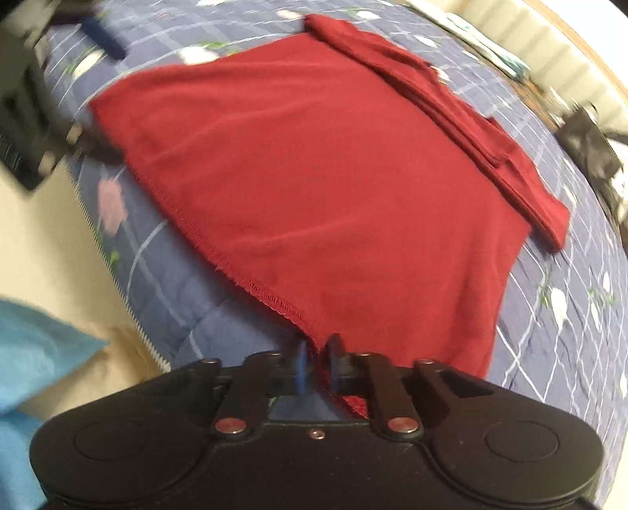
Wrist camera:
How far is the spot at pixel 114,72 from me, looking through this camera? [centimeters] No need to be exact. The camera is 21 cm from the spot at pixel 114,72.
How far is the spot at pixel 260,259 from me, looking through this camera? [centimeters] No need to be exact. The camera is 18 cm from the spot at pixel 260,259.
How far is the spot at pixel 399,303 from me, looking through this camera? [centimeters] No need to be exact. The camera is 19 cm from the spot at pixel 399,303.
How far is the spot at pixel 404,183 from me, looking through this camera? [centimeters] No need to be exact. The camera is 24 cm from the spot at pixel 404,183.
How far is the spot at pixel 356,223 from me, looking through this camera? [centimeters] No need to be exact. The camera is 21 cm from the spot at pixel 356,223.
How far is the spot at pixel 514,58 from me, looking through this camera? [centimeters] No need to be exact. The camera is 84 cm from the spot at pixel 514,58.
